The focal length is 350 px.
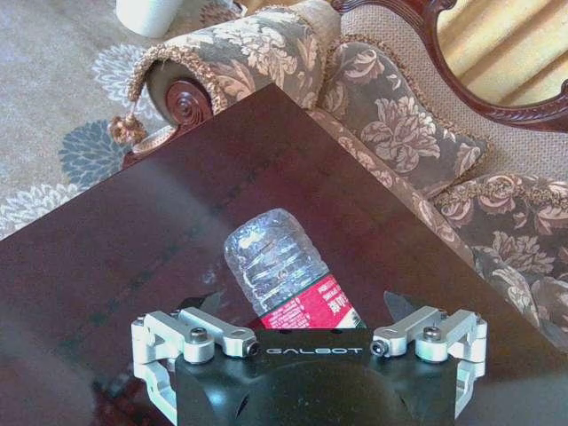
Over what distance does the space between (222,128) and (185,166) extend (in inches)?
2.83

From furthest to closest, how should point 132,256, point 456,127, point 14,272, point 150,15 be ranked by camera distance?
point 150,15
point 456,127
point 132,256
point 14,272

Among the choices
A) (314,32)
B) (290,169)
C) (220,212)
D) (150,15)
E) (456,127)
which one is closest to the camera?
(220,212)

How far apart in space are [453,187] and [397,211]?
1060 mm

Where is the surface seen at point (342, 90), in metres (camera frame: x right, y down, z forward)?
(0.207, -0.464, 1.269)

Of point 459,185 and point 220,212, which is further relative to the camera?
point 459,185

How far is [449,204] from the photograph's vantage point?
1.361m

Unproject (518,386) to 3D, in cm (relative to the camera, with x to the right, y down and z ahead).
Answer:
(27.0, 19.5, 40.0)

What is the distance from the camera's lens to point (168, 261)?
26.3 centimetres

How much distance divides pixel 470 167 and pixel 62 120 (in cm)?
150.7

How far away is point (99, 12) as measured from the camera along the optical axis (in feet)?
5.174

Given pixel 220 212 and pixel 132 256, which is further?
pixel 220 212

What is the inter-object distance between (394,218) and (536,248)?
116.8cm

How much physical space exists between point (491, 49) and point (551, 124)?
1.962 ft

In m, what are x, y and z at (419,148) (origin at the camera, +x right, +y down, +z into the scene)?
(0.505, -0.259, 1.312)

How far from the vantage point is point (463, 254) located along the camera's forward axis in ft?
4.251

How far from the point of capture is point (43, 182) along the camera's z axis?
1.070m

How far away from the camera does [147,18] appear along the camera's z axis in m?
1.591

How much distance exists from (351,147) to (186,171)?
1021mm

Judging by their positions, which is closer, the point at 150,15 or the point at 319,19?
the point at 319,19

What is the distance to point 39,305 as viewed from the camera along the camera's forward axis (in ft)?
0.682

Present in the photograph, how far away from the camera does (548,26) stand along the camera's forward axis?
1.587 meters

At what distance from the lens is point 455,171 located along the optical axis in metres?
1.344
